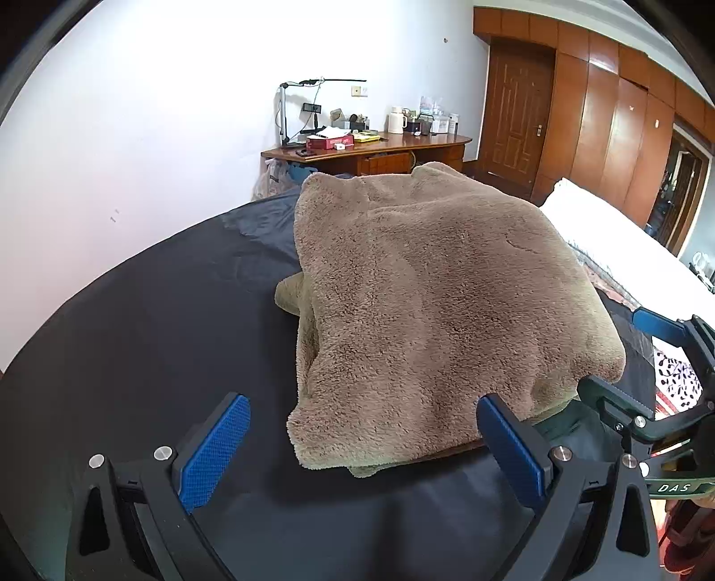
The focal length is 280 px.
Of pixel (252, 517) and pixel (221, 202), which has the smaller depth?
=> pixel (252, 517)
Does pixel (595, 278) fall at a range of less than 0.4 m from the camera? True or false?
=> false
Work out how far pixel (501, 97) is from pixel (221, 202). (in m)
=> 3.505
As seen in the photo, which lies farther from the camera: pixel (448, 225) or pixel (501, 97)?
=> pixel (501, 97)
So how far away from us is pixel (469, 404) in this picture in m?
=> 0.140
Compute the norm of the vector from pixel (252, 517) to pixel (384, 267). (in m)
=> 0.198
